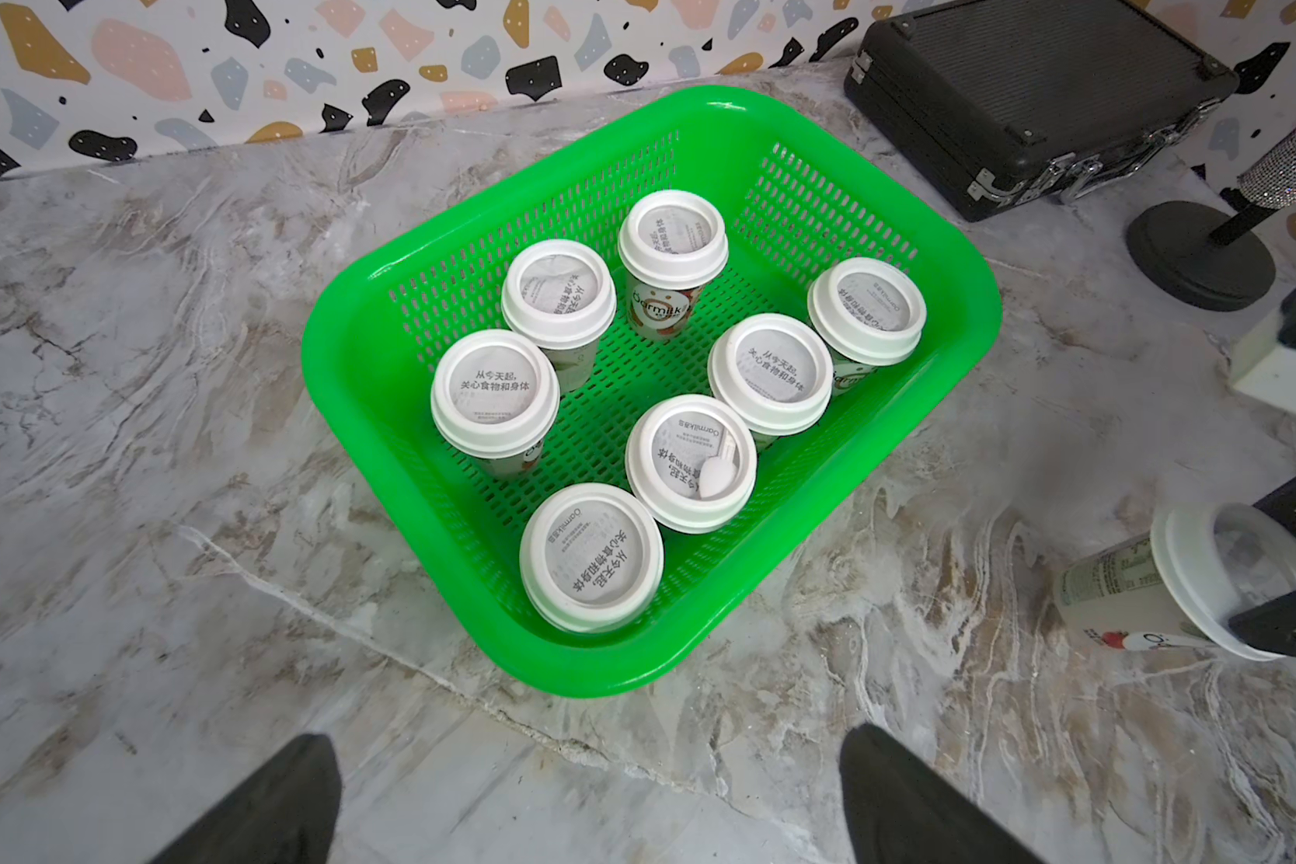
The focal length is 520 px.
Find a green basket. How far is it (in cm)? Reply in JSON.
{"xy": [698, 102], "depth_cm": 38.1}
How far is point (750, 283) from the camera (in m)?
0.435
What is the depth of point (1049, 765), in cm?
30.1
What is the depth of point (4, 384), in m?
0.362
